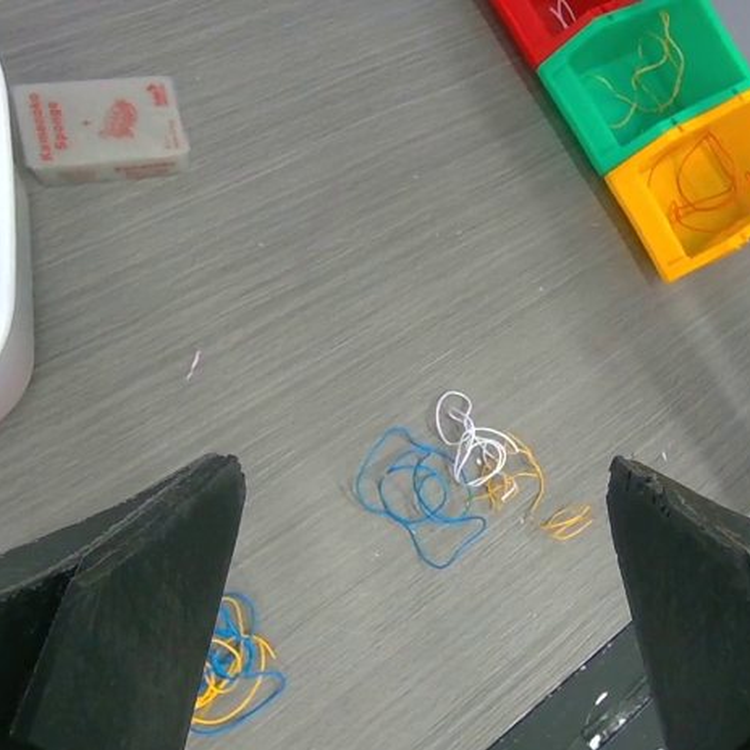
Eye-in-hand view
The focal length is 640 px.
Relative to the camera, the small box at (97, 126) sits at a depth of 18 in.
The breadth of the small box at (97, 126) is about 3 in.
